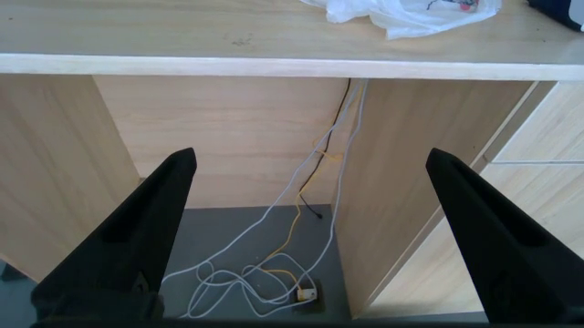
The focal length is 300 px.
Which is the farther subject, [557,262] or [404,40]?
[404,40]

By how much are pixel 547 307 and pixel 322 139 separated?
96.0 centimetres

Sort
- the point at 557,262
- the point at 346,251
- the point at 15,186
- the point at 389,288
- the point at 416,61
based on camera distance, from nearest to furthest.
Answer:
1. the point at 557,262
2. the point at 416,61
3. the point at 15,186
4. the point at 389,288
5. the point at 346,251

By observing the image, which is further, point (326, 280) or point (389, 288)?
point (326, 280)

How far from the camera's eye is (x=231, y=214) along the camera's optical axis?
125.8cm

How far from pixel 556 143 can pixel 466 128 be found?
4.15 inches

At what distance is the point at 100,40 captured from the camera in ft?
0.90

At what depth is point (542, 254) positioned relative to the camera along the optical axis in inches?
3.11

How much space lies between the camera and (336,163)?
1.11 m

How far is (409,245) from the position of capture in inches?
25.14

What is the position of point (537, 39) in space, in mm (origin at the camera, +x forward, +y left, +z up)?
(340, -273, 144)

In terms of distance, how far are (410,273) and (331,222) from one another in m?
0.56

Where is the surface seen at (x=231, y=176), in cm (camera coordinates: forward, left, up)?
(114.0, 23.5, -3.0)

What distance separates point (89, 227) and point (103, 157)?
0.20m

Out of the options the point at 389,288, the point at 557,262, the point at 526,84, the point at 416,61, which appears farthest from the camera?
the point at 389,288

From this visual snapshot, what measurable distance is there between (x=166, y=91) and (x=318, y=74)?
0.71 m

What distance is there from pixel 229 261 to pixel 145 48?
0.99 meters

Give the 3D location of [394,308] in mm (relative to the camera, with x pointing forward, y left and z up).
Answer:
(902, -299, -418)

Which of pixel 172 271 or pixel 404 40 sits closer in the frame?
pixel 404 40

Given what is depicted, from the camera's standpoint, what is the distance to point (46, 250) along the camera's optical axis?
63.8 cm

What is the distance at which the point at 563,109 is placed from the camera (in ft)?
1.14

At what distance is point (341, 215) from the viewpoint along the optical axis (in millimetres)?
1126

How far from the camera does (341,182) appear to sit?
3.637 ft
